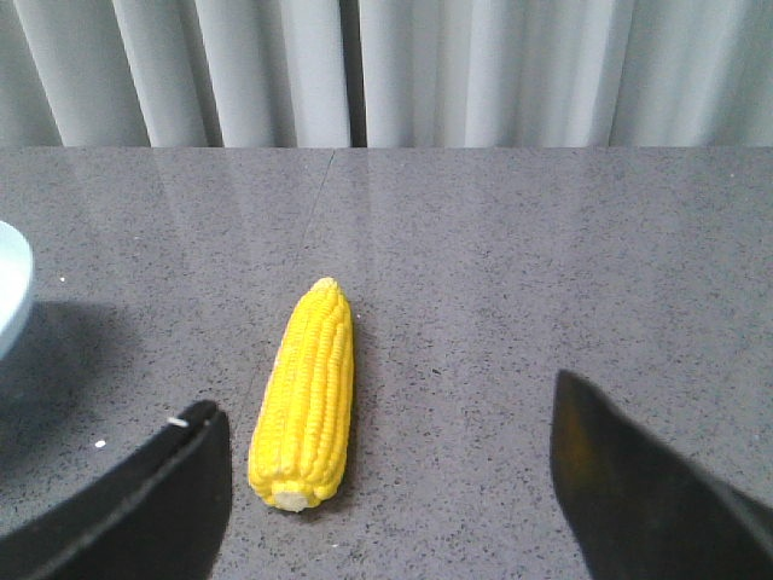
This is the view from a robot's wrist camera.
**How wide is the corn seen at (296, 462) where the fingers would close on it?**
0.048 m

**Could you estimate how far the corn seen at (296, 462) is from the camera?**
0.296 m

